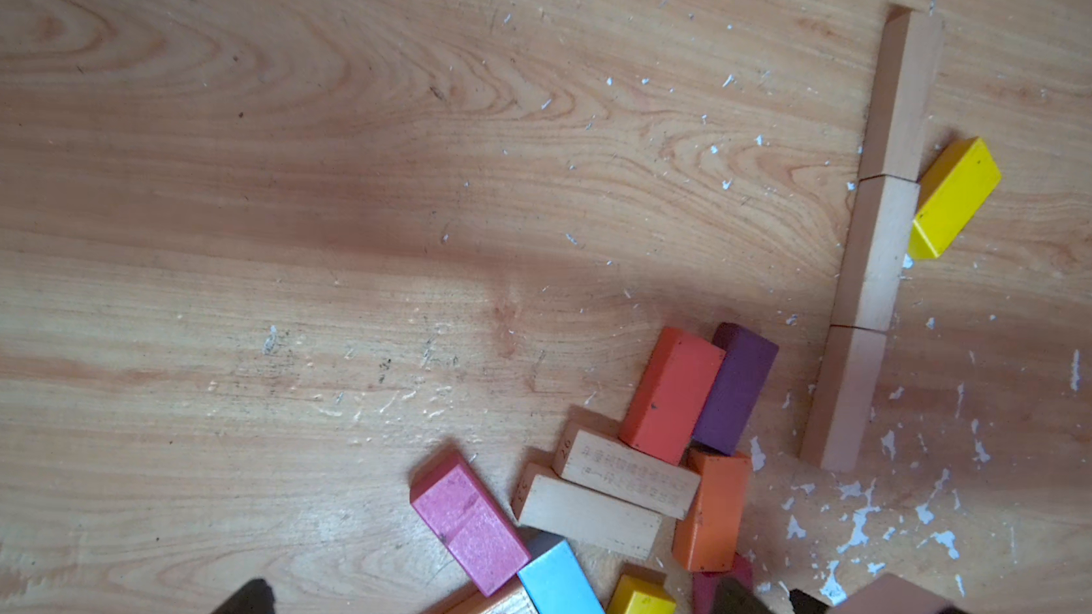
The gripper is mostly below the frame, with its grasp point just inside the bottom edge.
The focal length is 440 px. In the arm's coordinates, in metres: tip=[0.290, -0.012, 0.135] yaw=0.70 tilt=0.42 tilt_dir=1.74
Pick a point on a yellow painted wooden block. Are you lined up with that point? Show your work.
Yellow painted wooden block: at (956, 198)
Going straight down, the gripper lands at: (436, 436)
Error right in the picture ≈ 0.288 m
Error up in the picture ≈ 0.114 m
Picture right, in the arm's axes = (cos(yaw), sin(yaw)) = (cos(0.70), sin(0.70)) = (0.765, 0.644)
Picture up, in the arm's axes = (-sin(yaw), cos(yaw)) = (-0.644, 0.765)
Move = error right × picture right + error up × picture up = 0.288 × (0.765, 0.644) + 0.114 × (-0.644, 0.765) = (0.147, 0.273) m
Goal = tip + move = (0.290, -0.012) + (0.147, 0.273) = (0.437, 0.261) m
Distance to move = √(0.147² + 0.273²) = 0.310 m
Lined up (within 0.02 m)? 0.310 ≥ 0.02, so no
